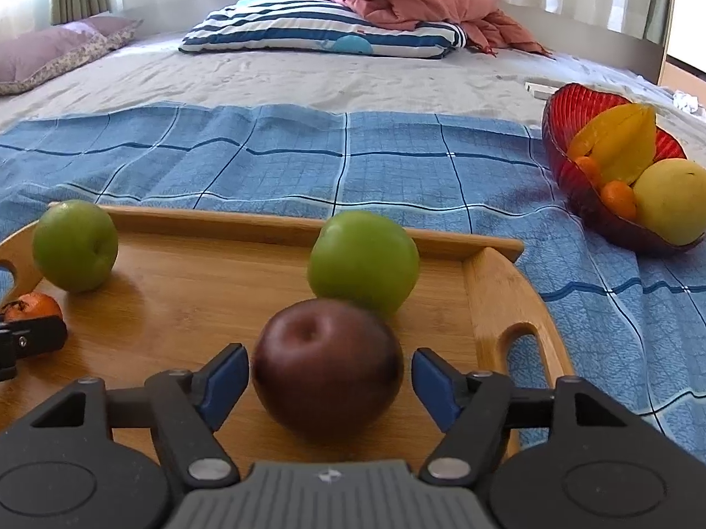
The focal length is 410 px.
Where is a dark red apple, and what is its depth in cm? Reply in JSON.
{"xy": [328, 367], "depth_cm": 15.2}
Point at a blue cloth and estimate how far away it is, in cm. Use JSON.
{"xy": [637, 320], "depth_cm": 21.1}
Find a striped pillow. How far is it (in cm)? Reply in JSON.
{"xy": [319, 32], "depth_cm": 84.2}
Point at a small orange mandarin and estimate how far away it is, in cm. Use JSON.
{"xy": [32, 308], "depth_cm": 18.2}
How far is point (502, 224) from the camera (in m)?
0.306
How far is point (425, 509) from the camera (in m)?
0.047
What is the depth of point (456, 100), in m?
0.589
